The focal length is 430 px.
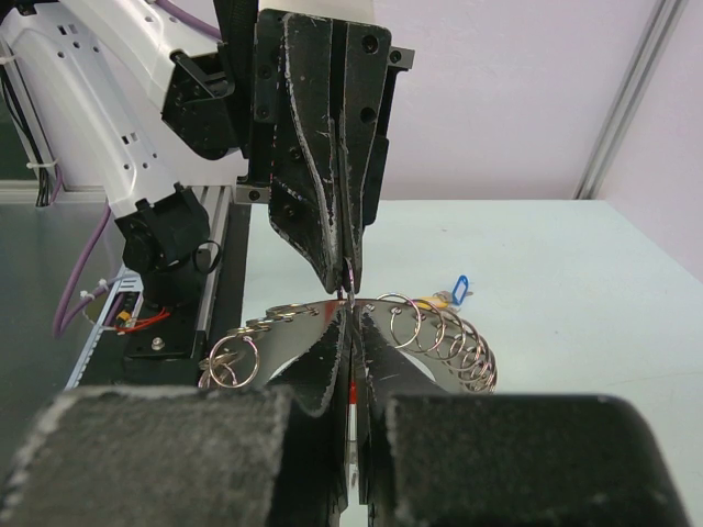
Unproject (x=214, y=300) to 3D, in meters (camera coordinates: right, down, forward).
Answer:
(-0.186, 0.045, 0.564)

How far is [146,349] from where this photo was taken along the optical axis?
47.5cm

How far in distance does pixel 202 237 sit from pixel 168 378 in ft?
0.522

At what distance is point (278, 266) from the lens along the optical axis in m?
0.625

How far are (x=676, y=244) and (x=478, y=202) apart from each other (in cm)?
33.1

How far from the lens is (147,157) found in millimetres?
443

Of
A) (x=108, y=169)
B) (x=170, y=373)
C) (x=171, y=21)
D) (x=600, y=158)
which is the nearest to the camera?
(x=171, y=21)

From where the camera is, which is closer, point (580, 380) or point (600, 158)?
point (580, 380)

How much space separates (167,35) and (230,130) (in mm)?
92

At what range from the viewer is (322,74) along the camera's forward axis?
194 mm

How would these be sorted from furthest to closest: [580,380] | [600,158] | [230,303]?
[600,158]
[230,303]
[580,380]

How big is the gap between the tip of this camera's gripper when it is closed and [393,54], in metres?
0.145

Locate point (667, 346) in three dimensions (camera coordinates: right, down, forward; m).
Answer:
(0.405, 0.105, 0.552)

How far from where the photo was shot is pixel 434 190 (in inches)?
33.82

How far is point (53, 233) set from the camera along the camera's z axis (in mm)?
649

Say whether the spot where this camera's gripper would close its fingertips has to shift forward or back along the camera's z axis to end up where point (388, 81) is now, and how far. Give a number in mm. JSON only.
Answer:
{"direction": "forward", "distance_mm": 78}

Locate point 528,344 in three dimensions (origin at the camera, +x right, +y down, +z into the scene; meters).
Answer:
(0.218, 0.099, 0.540)

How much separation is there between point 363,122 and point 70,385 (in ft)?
1.393

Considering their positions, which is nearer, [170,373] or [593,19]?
[170,373]

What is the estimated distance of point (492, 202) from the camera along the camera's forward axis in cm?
81.9

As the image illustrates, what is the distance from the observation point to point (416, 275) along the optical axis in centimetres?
63.1

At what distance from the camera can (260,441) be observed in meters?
0.032

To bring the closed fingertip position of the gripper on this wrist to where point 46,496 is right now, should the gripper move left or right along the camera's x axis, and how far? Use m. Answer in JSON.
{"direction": "left", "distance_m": 0.020}

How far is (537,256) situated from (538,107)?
0.963 feet

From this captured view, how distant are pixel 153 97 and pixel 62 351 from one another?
0.318 meters

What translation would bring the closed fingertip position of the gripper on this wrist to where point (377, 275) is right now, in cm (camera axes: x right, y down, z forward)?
(3.1, -0.3, 47.6)

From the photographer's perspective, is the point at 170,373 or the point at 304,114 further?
the point at 170,373
